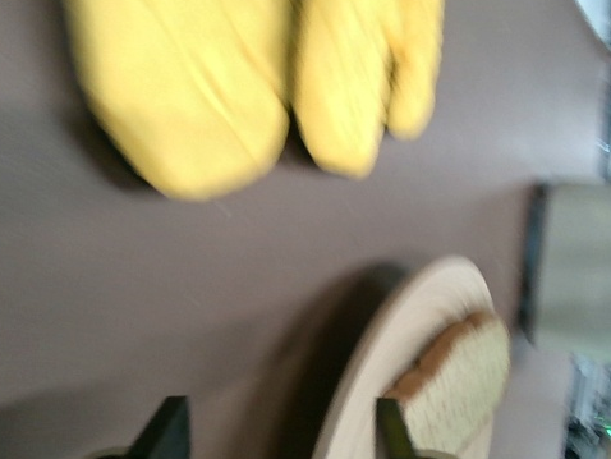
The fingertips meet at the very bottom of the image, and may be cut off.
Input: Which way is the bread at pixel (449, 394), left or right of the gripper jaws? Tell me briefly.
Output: Right, no doubt.
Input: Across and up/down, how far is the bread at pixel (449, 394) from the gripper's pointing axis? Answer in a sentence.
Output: You'd move 10.1 cm to the right and 4.7 cm down.
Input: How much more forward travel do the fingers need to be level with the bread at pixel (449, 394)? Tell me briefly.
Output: Close to 16.1 cm.
